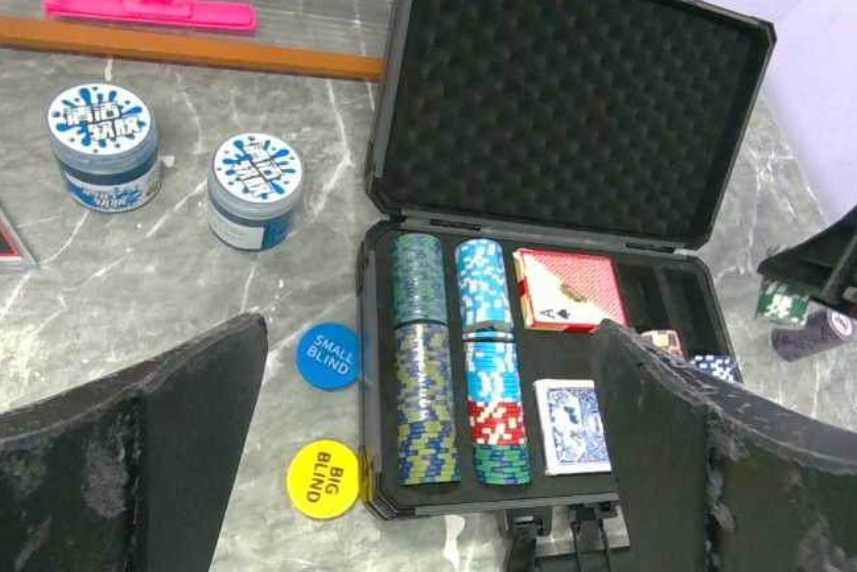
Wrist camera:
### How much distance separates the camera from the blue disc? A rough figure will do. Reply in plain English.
0.42 m.

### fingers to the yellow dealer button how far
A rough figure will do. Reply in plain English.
Estimated at 0.28 m.

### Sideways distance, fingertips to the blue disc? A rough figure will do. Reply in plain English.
Roughly 0.08 m left for the blue disc.

